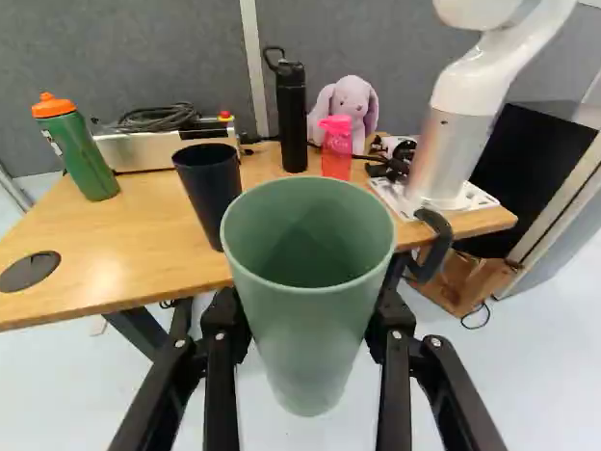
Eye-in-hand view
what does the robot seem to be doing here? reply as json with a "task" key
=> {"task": "holding a green cup in the gripper, maybe to move or place it"}
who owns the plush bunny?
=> can't tell from the photo
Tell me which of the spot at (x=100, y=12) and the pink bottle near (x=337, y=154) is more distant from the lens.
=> the spot at (x=100, y=12)
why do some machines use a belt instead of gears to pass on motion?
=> belts run quieter, can span a longer gap between shafts and don't need oiling.
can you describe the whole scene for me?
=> a black gripper is holding an item up in front of a wooden table in a workspace with grey panels behind it. on the table there are a few bottles, a dark cup, a plush bunny, some cables and a white robot arm. the floor underneath is pale.
